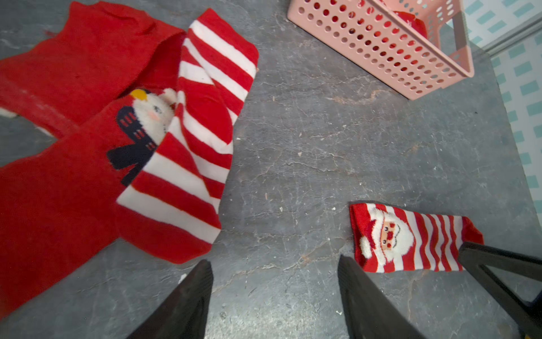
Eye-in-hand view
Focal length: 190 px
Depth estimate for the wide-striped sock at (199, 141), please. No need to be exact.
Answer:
about 17 centimeters
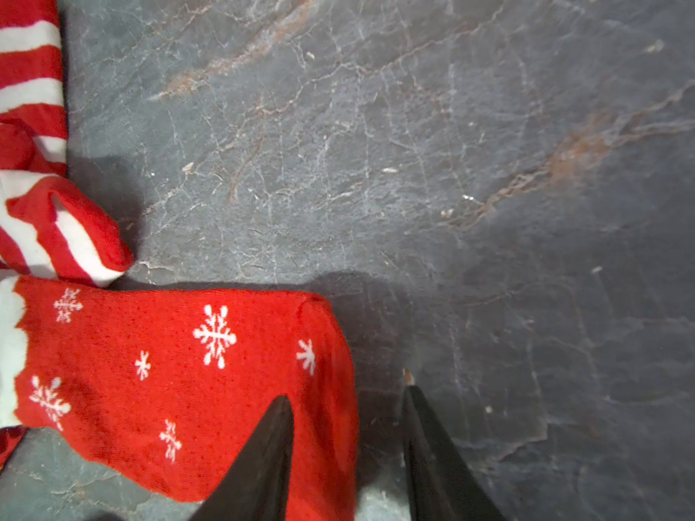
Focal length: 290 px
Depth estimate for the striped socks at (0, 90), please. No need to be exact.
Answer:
about 17 centimeters
